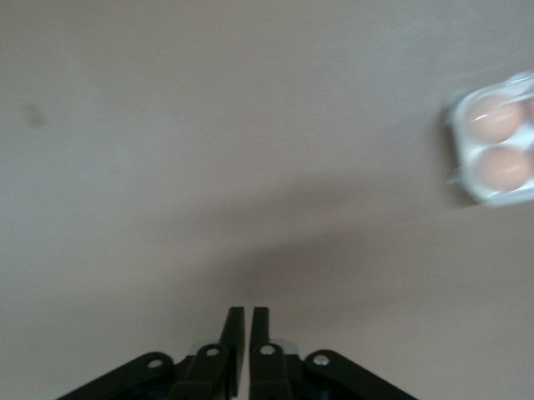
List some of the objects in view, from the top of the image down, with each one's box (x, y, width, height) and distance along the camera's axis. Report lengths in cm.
- clear plastic egg carton: [446, 72, 88, 134], 26.7 cm
- brown egg: [467, 96, 57, 46], 26.6 cm
- brown egg: [476, 146, 56, 46], 27.3 cm

